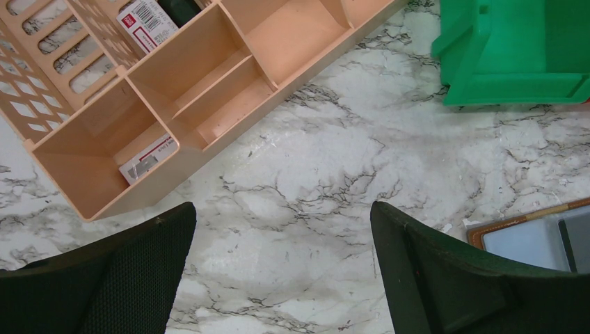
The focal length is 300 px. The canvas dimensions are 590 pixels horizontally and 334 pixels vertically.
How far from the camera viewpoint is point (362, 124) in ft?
0.945

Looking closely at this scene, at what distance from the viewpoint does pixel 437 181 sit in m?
0.288

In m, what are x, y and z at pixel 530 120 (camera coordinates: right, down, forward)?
(0.224, -0.048, 0.287)

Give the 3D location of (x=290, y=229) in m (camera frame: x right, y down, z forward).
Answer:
(-0.007, 0.056, 0.289)

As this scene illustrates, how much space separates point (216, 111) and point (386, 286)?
21.2cm

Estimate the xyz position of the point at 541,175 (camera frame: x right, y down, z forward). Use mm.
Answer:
(235, 5, 287)

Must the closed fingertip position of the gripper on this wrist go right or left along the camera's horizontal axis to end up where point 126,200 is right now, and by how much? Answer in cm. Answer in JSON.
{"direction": "left", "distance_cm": 11.6}

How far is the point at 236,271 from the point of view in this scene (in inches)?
11.38

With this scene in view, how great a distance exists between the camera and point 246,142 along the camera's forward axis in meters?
0.288

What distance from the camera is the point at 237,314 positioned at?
0.289m

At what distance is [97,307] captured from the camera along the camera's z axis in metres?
0.075

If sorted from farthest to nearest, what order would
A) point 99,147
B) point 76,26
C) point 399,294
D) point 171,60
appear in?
point 76,26 > point 99,147 > point 171,60 > point 399,294

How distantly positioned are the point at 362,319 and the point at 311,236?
0.094 m

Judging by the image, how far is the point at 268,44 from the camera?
261 millimetres

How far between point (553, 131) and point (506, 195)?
0.076m

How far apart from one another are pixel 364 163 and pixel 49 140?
0.813 feet

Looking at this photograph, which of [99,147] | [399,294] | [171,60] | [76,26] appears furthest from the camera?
[76,26]

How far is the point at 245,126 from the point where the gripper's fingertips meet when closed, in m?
0.144

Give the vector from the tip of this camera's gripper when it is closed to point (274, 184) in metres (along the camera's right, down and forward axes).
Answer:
(-0.015, -0.006, 0.139)

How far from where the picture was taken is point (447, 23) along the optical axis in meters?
0.277

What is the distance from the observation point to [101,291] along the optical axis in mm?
76

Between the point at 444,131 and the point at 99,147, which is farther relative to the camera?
the point at 444,131

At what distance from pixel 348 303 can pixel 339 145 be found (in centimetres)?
15.2

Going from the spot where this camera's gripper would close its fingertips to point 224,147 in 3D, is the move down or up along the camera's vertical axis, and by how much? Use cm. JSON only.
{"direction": "up", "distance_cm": 4.1}

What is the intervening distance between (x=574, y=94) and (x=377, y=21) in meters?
0.178

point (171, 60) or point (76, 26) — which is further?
point (76, 26)
